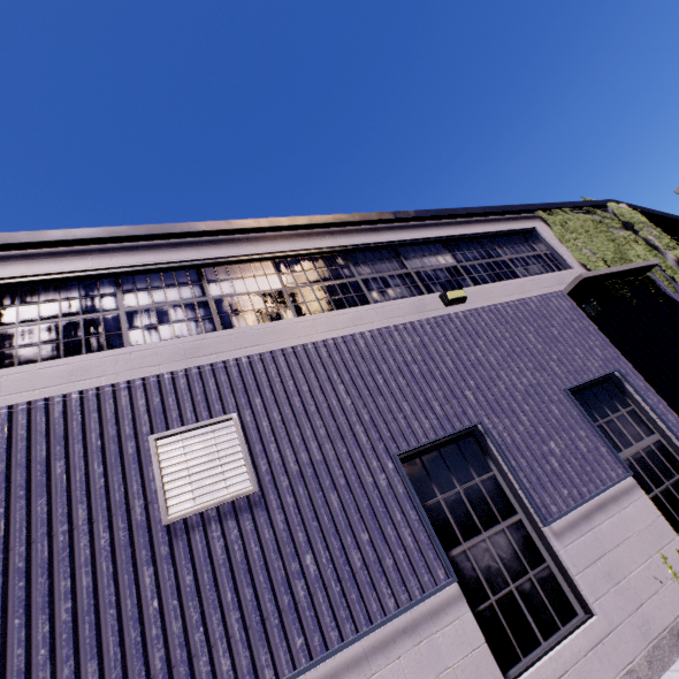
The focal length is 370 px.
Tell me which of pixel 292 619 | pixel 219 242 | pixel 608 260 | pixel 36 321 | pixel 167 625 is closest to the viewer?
pixel 167 625

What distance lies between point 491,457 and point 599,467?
174 cm

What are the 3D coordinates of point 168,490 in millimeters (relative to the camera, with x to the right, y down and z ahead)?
(-1843, 1631, 3967)

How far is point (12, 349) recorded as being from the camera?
15.2 ft

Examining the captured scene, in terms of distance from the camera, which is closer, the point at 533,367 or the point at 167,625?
the point at 167,625

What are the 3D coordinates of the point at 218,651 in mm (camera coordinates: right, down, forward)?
(-1103, 2840, 3329)

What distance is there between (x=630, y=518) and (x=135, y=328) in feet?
24.5

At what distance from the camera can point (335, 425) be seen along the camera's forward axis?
4901 millimetres

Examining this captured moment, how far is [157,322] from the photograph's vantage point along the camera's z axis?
533 cm

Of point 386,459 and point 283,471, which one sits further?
point 386,459

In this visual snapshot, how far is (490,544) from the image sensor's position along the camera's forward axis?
4.62 m

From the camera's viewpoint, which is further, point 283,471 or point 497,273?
point 497,273

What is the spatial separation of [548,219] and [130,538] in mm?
10825

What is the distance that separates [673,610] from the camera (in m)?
4.54

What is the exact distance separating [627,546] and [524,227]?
7126 millimetres

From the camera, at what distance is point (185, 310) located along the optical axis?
557cm

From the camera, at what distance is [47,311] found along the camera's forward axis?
5029 mm

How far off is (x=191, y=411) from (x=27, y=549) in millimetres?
1894

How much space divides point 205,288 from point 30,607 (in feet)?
13.8

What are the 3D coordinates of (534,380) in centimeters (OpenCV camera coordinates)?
(333, 69, 626)

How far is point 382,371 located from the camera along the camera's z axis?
18.4 ft

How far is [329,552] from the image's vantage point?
4.01 metres

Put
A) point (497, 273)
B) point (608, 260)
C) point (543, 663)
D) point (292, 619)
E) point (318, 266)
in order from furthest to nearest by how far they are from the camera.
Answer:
point (608, 260) > point (497, 273) > point (318, 266) > point (543, 663) > point (292, 619)
